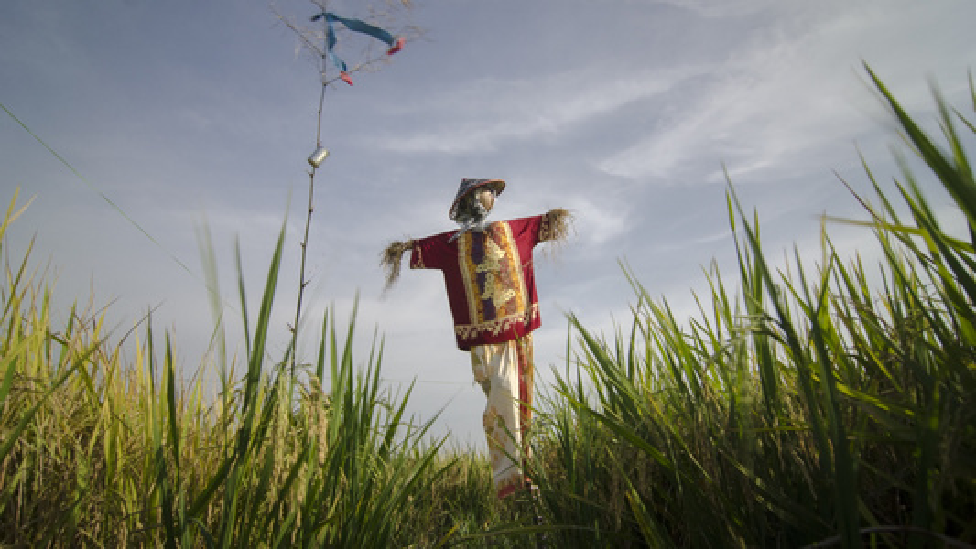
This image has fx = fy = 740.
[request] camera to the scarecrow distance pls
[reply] 4.03 m
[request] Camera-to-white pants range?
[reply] 3.87 m
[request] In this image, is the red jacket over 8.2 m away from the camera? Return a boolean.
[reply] False
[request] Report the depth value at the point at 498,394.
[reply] 3.89 m
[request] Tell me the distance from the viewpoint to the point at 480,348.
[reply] 4.02 m
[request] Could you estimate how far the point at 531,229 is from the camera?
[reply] 4.32 m
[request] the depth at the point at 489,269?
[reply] 4.10 m
